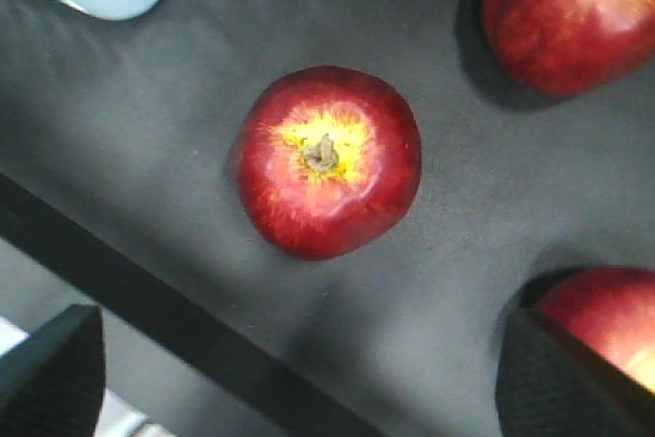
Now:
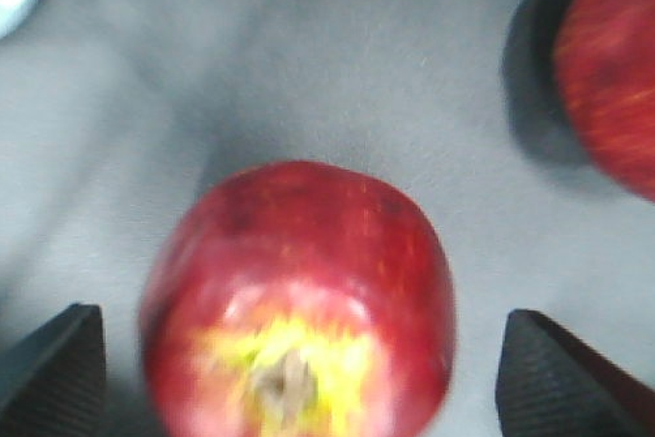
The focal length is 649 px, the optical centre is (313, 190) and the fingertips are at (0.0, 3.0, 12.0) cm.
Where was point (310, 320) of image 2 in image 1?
[334, 115]
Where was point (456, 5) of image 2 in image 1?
out of view
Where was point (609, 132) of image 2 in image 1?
[507, 41]
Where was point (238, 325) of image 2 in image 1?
[295, 123]
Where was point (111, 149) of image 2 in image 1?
[209, 85]
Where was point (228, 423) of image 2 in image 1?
[290, 171]
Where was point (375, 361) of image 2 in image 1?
[368, 135]
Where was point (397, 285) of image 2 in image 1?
[380, 102]
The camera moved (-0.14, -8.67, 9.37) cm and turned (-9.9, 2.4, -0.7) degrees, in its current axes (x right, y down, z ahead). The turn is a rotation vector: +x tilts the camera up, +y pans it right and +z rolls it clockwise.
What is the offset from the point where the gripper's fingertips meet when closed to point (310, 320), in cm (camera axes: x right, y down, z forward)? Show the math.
Match in image 1: (334, 115)
Lens distortion: small
With the camera's turn undone = (334, 115) rotated by (9.9, -2.4, 0.7) degrees = (309, -2)
Shift in y = -2 - 320 = -322 px
Pixels from centre = -2 - 190 = -192 px
Depth = (focal length · move down - pixels from centre · move ahead) / shift = (649 · (-8.67) - (-192) · 9.37) / (-322) = (-5626.83 - (-1799.04)) / (-322) = -3827.79 / (-322) = 11.9 cm
Right of the camera = (x - centre x) · depth / focal length = (310 - 313) · 11.9 / 649 = -0.1 cm
Down from the camera = (y - centre y) · depth / focal length = (320 - 190) · 11.9 / 649 = 2.4 cm
From the fingertips = (right, down, depth) - fingertips = (-0.1, 2.4, 11.9) - (0.0, 3.0, 12.0) = (-0.1, -0.6, -0.1) cm
Between the fingers? yes
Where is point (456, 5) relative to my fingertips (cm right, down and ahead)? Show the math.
Match in image 1: out of view, so can't triangulate
Depth by eye ≈ 18.3 cm
Right of the camera = (x - centre x) · depth / focal length = (456 - 313) · 18.3 / 649 = 4.0 cm
Down from the camera = (y - centre y) · depth / focal length = (5 - 190) · 18.3 / 649 = -5.2 cm
From the fingertips = (right, down, depth) - fingertips = (4.0, -5.2, 18.3) - (0.0, 3.0, 12.0) = (4.0, -8.2, 6.3) cm
Between the fingers? no
